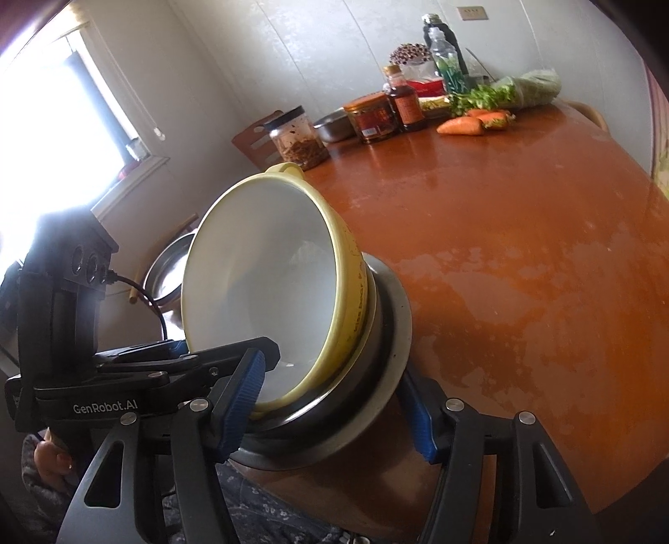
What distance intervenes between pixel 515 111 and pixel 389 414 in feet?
2.015

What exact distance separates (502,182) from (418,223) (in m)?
0.123

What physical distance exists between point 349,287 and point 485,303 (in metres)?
0.122

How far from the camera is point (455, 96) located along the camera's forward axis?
0.374 meters

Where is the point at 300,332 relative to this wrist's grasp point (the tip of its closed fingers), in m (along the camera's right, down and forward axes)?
(-0.017, -0.010, 0.011)

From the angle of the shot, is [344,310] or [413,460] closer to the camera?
[344,310]

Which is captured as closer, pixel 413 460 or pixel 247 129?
pixel 413 460

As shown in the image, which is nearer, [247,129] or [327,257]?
[327,257]

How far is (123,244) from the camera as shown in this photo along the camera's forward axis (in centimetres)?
81.8

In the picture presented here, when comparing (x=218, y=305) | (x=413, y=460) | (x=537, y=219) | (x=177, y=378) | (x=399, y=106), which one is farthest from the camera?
(x=399, y=106)

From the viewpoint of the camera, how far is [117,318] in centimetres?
79.4

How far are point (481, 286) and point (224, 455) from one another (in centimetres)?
18.5

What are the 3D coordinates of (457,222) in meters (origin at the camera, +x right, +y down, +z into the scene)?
(0.121, -0.060, 0.220)

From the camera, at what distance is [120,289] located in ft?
2.658

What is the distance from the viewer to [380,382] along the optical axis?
3.75 inches

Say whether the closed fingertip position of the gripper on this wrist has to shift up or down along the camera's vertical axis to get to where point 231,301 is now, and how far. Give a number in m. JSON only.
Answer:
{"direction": "up", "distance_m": 0.026}

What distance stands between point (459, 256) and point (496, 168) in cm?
17.0

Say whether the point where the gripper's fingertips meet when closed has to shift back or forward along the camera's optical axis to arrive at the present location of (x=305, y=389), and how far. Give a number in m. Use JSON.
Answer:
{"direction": "back", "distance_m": 0.039}

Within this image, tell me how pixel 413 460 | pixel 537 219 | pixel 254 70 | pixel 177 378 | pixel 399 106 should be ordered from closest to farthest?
pixel 177 378, pixel 413 460, pixel 537 219, pixel 399 106, pixel 254 70

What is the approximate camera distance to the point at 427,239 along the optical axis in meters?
0.223

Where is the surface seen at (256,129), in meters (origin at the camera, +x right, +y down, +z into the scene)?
(-0.385, -0.812, 1.134)

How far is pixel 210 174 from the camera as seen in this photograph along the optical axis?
1.164 metres

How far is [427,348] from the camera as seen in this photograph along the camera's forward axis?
156 millimetres

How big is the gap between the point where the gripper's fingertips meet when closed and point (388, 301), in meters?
0.040

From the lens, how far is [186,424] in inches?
2.39

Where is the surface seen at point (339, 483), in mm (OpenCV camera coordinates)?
(6, 116, 119)

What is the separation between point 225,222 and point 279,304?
0.193 ft
